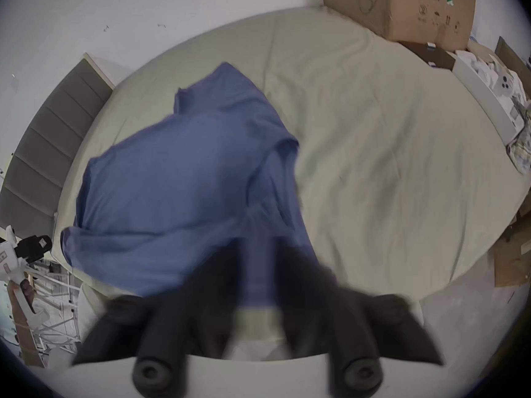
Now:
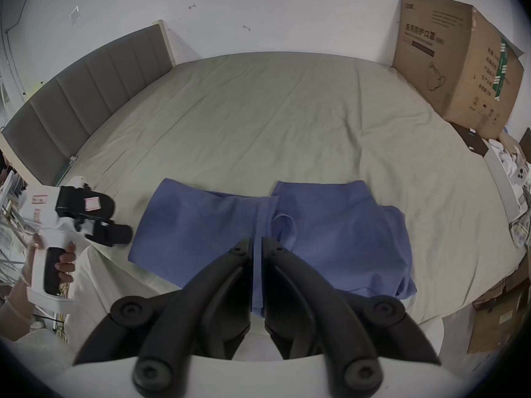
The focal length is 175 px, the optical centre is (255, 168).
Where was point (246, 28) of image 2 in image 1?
[162, 26]
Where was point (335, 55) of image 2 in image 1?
[258, 15]
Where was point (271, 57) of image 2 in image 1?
[190, 44]
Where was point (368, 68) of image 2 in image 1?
[292, 15]
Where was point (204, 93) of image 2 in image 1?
[130, 110]
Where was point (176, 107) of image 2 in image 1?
[111, 134]
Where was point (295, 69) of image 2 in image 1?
[210, 48]
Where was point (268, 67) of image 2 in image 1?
[185, 57]
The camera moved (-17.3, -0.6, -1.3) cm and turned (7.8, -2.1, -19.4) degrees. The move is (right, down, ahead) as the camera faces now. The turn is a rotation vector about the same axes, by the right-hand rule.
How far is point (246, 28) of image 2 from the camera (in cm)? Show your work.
Same point in image 1: (162, 26)
Lens distortion: too large to triangulate
Depth by eye ≈ 83.7 cm
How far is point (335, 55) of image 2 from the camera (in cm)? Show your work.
Same point in image 1: (258, 15)
Lens distortion: too large to triangulate
Depth by eye ≈ 81.9 cm
